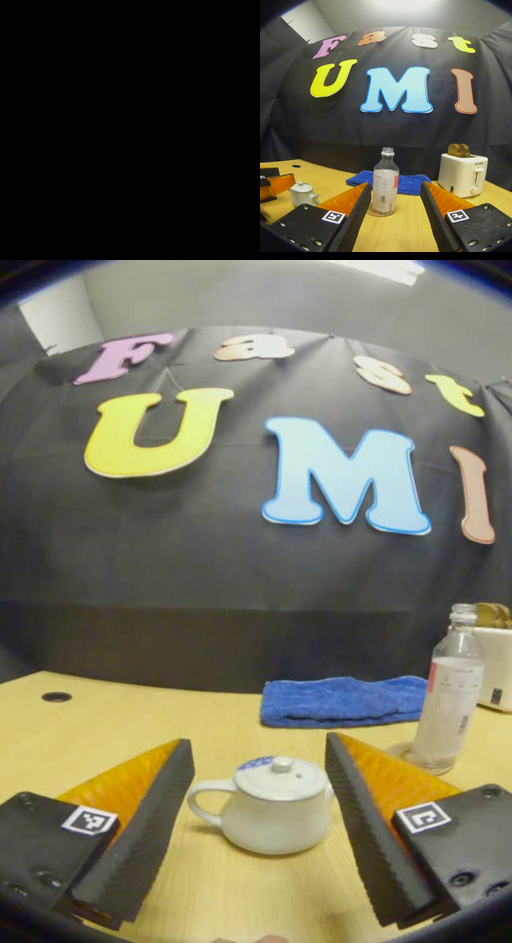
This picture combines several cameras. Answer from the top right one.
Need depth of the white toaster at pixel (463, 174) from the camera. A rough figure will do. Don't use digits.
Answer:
two hundred ninety-seven millimetres
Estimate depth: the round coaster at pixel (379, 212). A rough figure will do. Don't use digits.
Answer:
two hundred forty-two millimetres
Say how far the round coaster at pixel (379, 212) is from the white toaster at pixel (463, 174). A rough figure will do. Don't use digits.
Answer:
two hundred seventy-six millimetres
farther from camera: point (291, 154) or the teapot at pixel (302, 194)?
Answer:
point (291, 154)
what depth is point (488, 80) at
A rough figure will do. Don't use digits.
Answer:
four hundred eighty-six millimetres
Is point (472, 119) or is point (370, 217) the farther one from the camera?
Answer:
point (472, 119)
